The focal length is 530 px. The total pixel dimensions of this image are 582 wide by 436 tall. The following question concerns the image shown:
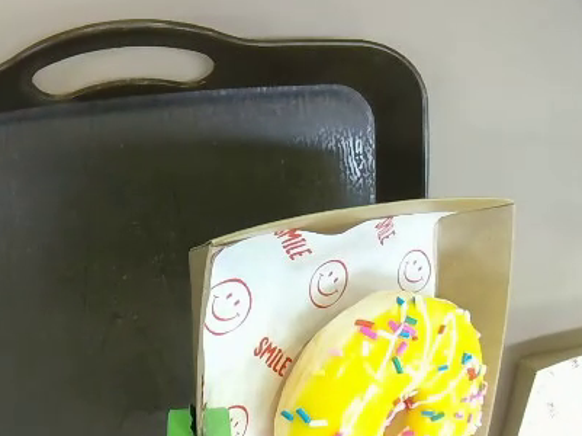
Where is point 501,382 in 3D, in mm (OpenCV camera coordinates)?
(153, 112, 342)

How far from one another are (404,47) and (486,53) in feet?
0.18

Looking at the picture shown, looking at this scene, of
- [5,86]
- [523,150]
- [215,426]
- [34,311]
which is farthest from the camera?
[523,150]

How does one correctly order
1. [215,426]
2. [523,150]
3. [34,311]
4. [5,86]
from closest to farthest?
[215,426] → [5,86] → [34,311] → [523,150]

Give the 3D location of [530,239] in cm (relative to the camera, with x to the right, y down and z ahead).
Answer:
(15.7, 1.0, 32.1)

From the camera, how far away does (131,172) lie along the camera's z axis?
0.26 m

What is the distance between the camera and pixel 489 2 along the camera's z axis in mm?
283

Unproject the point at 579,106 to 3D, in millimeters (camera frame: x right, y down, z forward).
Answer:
(193, -77, 311)

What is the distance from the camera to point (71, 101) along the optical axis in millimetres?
240

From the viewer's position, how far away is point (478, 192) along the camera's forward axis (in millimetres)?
305

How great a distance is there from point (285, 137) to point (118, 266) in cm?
11.0

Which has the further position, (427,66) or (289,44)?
(427,66)

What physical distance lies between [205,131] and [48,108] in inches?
3.15

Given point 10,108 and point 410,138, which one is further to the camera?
point 410,138

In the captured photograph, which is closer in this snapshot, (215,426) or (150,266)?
(215,426)

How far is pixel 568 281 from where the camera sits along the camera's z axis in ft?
1.11

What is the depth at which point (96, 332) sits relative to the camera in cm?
26.7

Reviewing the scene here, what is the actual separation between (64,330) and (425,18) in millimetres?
264

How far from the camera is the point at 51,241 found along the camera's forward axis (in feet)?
0.83

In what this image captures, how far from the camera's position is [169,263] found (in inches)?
10.59

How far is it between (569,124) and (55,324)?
13.30 inches

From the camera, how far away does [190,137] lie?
10.20 inches

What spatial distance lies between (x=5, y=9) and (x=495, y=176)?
289mm
